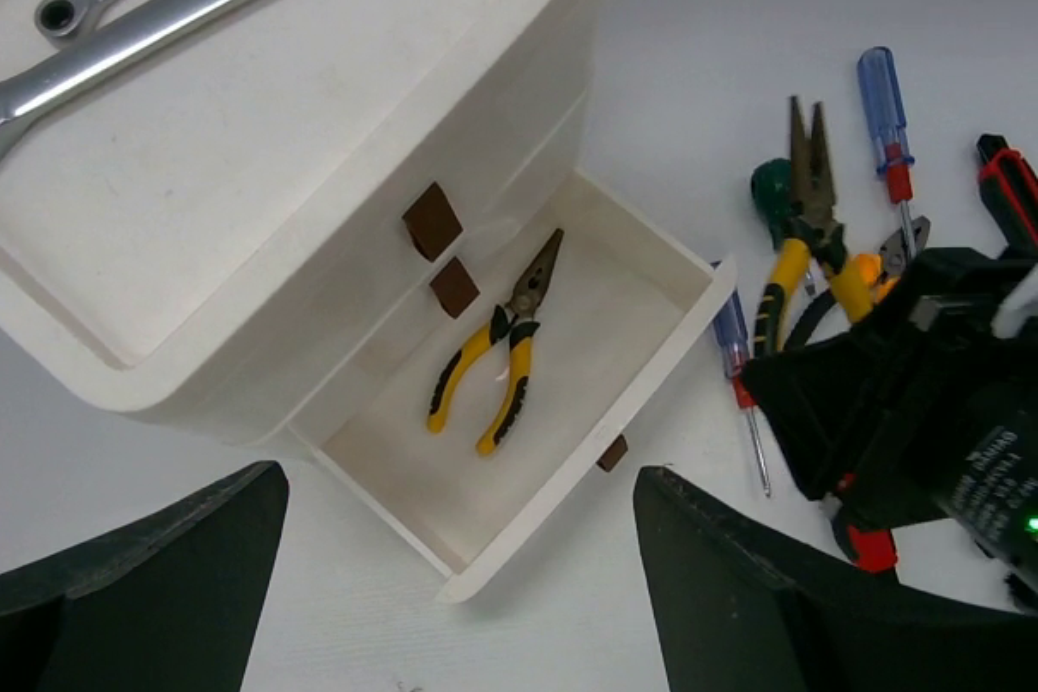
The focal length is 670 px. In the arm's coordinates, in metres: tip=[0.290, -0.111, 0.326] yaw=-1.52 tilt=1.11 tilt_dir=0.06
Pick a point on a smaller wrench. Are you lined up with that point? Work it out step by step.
Smaller wrench: at (67, 14)
Going straight down, the gripper lands at: (485, 530)
Error right in the image ≈ -0.158 m
Error up in the image ≈ 0.187 m
Image right, in the arm's axes = (cos(yaw), sin(yaw)) = (cos(-1.52), sin(-1.52)) = (0.051, -0.999)
Image up, in the arm's axes = (-sin(yaw), cos(yaw)) = (0.999, 0.051)
Move = error right × image right + error up × image up = -0.158 × (0.051, -0.999) + 0.187 × (0.999, 0.051) = (0.179, 0.167) m
Goal = tip + move = (0.290, -0.111) + (0.179, 0.167) = (0.469, 0.056) m
Length of the move = √(0.179² + 0.167²) = 0.245 m
Lined up (within 0.02 m)? 0.245 ≥ 0.02, so no
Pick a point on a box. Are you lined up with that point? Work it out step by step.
Box: at (201, 254)
Going straight down, the gripper lands at: (485, 530)
Error right in the image ≈ -0.097 m
Error up in the image ≈ 0.087 m
Image right, in the arm's axes = (cos(yaw), sin(yaw)) = (cos(-1.52), sin(-1.52)) = (0.051, -0.999)
Image up, in the arm's axes = (-sin(yaw), cos(yaw)) = (0.999, 0.051)
Move = error right × image right + error up × image up = -0.097 × (0.051, -0.999) + 0.087 × (0.999, 0.051) = (0.082, 0.101) m
Goal = tip + move = (0.290, -0.111) + (0.082, 0.101) = (0.372, -0.010) m
Length of the move = √(0.082² + 0.101²) = 0.130 m
Lined up (within 0.02 m)? 0.130 ≥ 0.02, so no
